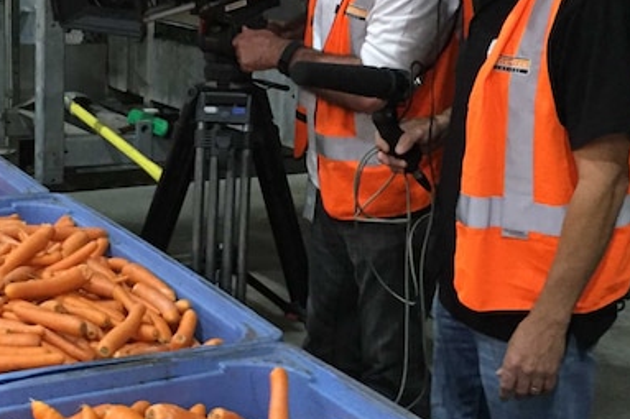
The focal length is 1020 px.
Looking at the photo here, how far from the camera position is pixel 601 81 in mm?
1496

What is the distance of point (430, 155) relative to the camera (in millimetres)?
2177

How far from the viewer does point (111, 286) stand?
2.20 meters

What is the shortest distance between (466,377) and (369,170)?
1.72 feet

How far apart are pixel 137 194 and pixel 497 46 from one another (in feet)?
14.1

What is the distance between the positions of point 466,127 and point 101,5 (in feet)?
4.18

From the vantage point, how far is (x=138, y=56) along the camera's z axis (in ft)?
21.8

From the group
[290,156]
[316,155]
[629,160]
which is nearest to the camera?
[629,160]

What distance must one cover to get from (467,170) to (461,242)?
13 cm

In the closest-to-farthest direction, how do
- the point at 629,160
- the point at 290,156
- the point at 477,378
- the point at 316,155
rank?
1. the point at 629,160
2. the point at 477,378
3. the point at 316,155
4. the point at 290,156

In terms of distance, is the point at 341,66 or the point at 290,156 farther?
the point at 290,156

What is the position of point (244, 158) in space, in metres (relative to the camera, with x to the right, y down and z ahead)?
(-0.20, -0.14, 2.82)

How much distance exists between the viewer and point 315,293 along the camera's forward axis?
259cm

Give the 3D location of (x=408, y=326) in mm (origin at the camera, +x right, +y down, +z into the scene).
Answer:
(207, 259, 2292)

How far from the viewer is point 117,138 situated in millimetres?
4030

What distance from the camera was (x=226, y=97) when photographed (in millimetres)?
2714

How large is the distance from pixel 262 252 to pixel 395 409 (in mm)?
3068

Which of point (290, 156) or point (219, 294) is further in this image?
point (290, 156)

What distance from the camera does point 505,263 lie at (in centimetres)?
171

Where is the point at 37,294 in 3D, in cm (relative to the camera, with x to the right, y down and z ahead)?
(-59, 18, 213)

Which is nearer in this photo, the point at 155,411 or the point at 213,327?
the point at 155,411

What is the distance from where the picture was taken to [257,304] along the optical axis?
398 cm

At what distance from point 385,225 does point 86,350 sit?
734 millimetres
